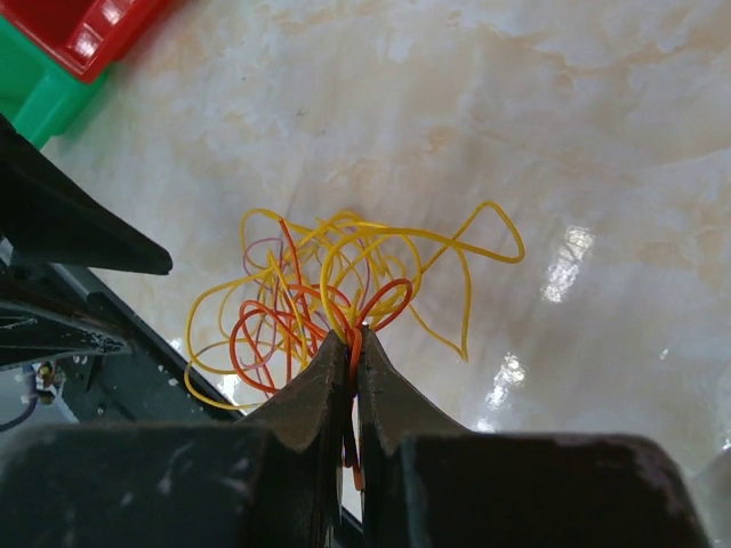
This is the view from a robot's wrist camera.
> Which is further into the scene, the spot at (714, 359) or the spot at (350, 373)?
the spot at (714, 359)
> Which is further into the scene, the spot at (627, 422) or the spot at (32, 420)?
the spot at (32, 420)
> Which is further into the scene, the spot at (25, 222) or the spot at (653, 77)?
the spot at (25, 222)
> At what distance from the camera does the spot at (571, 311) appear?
~7.5 inches
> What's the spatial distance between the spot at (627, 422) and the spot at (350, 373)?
~5.3 inches
